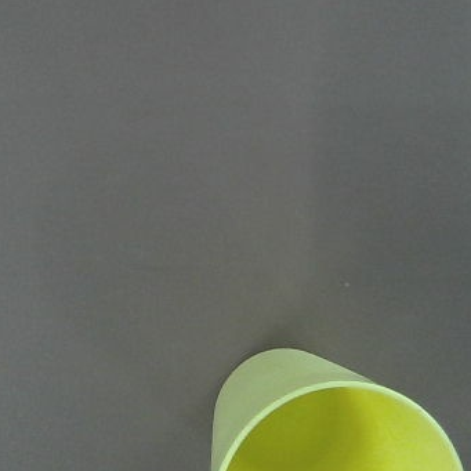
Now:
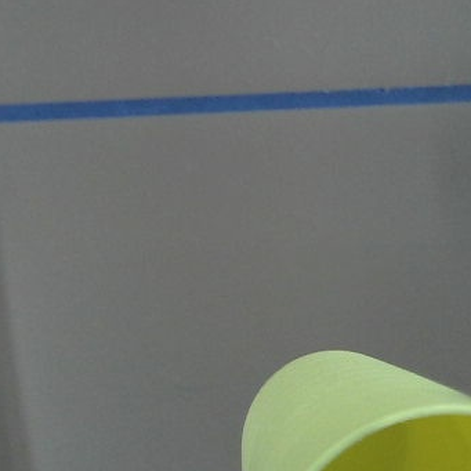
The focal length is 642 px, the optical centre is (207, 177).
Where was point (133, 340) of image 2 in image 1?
[87, 207]
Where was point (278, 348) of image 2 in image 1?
[275, 232]
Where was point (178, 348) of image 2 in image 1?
[147, 222]
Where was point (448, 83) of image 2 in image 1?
out of view
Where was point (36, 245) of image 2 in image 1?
out of view
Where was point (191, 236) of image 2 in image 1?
[174, 79]
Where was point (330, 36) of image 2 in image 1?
out of view
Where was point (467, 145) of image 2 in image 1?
out of view
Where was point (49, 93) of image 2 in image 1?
out of view
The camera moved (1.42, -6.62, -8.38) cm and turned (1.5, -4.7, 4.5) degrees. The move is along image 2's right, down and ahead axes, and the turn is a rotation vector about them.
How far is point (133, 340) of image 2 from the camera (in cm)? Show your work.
In image 1: (87, 207)
Lens distortion: small
Corrected for the turn = (87, 207) rotated by (-1.5, 4.7, -4.5) degrees = (144, 231)
Disparity in y = 231 - 340 = -109 px
Pixels from centre = 231 - 177 = 54 px
Depth = (focal length * move down - pixels from centre * move ahead) / disparity = (642 * (-6.62) - 54 * (-8.38)) / (-109) = (-4250.04 - (-452.52)) / (-109) = -3797.52 / (-109) = 34.8 cm
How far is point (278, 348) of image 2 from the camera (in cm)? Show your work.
In image 1: (275, 232)
Lens distortion: small
Corrected for the turn = (275, 232) rotated by (-1.5, 4.7, -4.5) degrees = (334, 242)
Disparity in y = 242 - 348 = -106 px
Pixels from centre = 242 - 177 = 65 px
Depth = (focal length * move down - pixels from centre * move ahead) / disparity = (642 * (-6.62) - 65 * (-8.38)) / (-106) = (-4250.04 - (-544.7)) / (-106) = -3705.34 / (-106) = 35.0 cm
